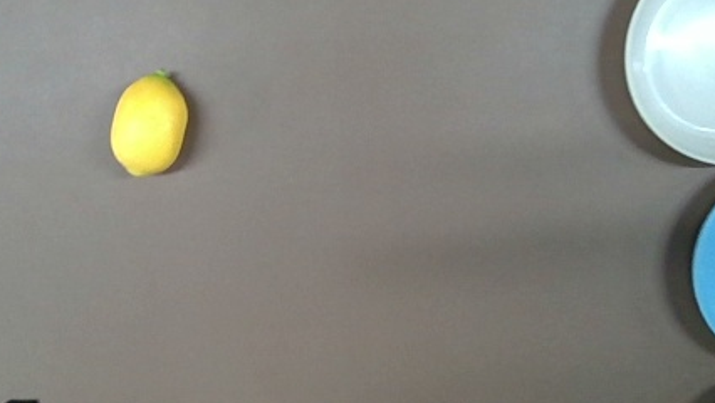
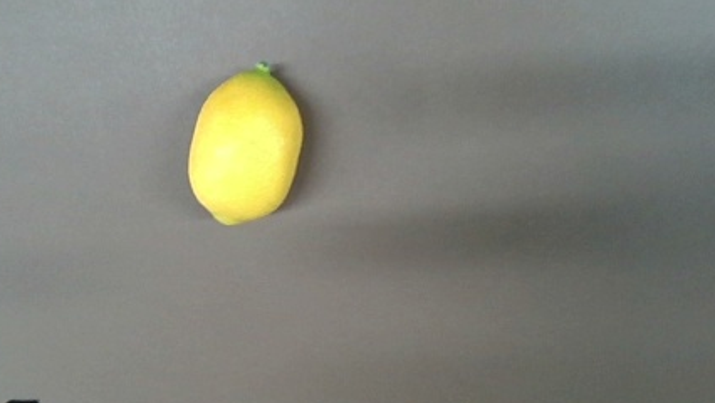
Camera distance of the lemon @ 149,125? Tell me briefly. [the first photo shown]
Somewhere near 54.4 centimetres.
